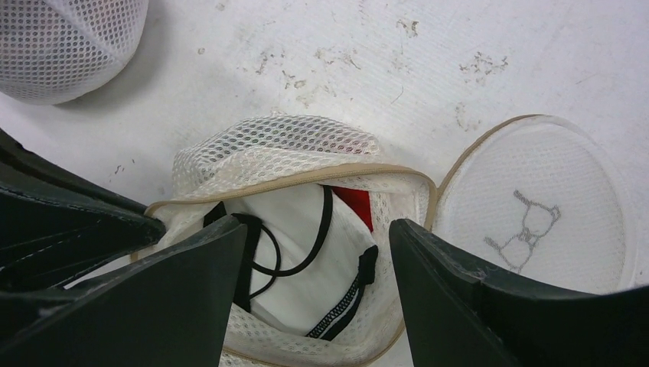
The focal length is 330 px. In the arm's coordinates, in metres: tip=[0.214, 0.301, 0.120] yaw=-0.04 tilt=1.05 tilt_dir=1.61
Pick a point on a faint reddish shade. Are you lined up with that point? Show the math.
Faint reddish shade: pixel (354, 198)
Where the gripper would land if lowered vertically: (325, 227)
Gap right in the picture ≈ 0.016 m
Gap up in the picture ≈ 0.015 m
Picture right, in the arm's axes = (cos(yaw), sin(yaw)) = (cos(-0.04), sin(-0.04)) = (0.999, -0.040)
Picture up, in the arm's axes = (-sin(yaw), cos(yaw)) = (0.040, 0.999)
Move = gap right × picture right + gap up × picture up = 0.016 × (0.999, -0.040) + 0.015 × (0.040, 0.999) = (0.017, 0.014) m
New position = tip + move = (0.214, 0.301) + (0.017, 0.014) = (0.231, 0.315) m
Length of the move = √(0.017² + 0.014²) = 0.022 m
Lined up (within 0.02 m)? 0.022 ≥ 0.02, so no
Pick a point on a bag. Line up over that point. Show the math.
Bag: pixel (282, 152)
Where the gripper would land if lowered vertically: (325, 227)
Gap right in the picture ≈ -0.018 m
Gap up in the picture ≈ 0.036 m
Picture right, in the arm's axes = (cos(yaw), sin(yaw)) = (cos(-0.04), sin(-0.04)) = (0.999, -0.040)
Picture up, in the arm's axes = (-sin(yaw), cos(yaw)) = (0.040, 0.999)
Move = gap right × picture right + gap up × picture up = -0.018 × (0.999, -0.040) + 0.036 × (0.040, 0.999) = (-0.017, 0.037) m
New position = tip + move = (0.214, 0.301) + (-0.017, 0.037) = (0.197, 0.338) m
Length of the move = √((-0.017)² + 0.037²) = 0.041 m
Lined up before moving (within 0.02 m)? 0.041 ≥ 0.02, so no
